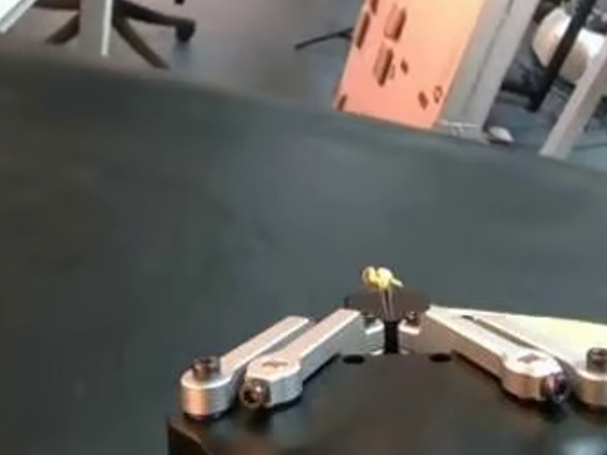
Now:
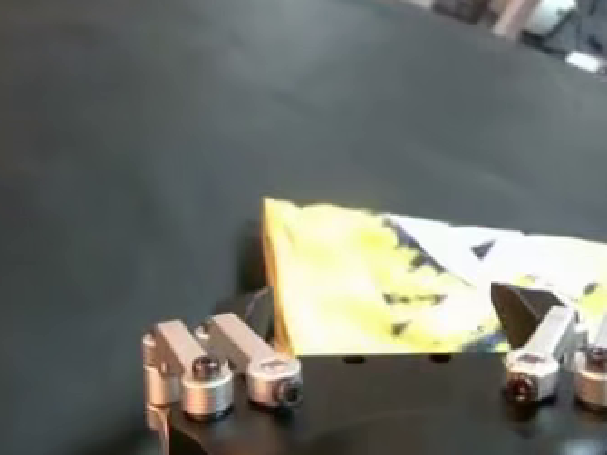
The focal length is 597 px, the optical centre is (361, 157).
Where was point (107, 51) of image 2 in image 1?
[103, 281]
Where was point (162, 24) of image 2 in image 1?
[172, 228]
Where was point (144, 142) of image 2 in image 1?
[133, 414]
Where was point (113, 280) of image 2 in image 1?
out of view
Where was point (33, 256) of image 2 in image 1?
out of view
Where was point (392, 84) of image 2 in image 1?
[446, 260]
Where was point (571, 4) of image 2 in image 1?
out of view
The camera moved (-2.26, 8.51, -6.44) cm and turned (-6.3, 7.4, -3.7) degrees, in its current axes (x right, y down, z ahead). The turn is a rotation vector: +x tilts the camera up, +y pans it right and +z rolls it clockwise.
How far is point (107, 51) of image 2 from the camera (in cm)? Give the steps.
In image 1: (103, 281)
Lens distortion: small
Corrected for the turn = (103, 281) rotated by (6.3, -7.4, 3.7) degrees = (5, 200)
Disparity in y = 200 - 51 = 149 px
Pixels from centre = 200 - 157 = 43 px
Depth = (focal length * move down - pixels from centre * move ahead) / disparity = (597 * 8.51 - 43 * (-6.44)) / 149 = (5080.47 - (-276.92)) / 149 = 5357.39 / 149 = 36.0 cm
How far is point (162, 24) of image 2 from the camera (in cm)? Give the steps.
In image 1: (172, 228)
Lens distortion: small
Corrected for the turn = (172, 228) rotated by (6.3, -7.4, 3.7) degrees = (82, 148)
Disparity in y = 148 - 24 = 124 px
Pixels from centre = 148 - 157 = -9 px
Depth = (focal length * move down - pixels from centre * move ahead) / disparity = (597 * 8.51 - (-9) * (-6.44)) / 124 = (5080.47 - 57.96) / 124 = 5022.51 / 124 = 40.5 cm
